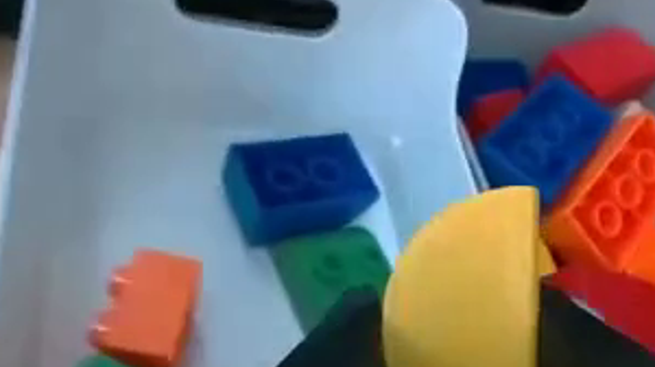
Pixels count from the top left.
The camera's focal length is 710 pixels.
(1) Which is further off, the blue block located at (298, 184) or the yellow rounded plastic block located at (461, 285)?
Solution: the blue block
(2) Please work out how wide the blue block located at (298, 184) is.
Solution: 3.5 cm
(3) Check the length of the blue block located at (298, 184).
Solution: 5.3 cm
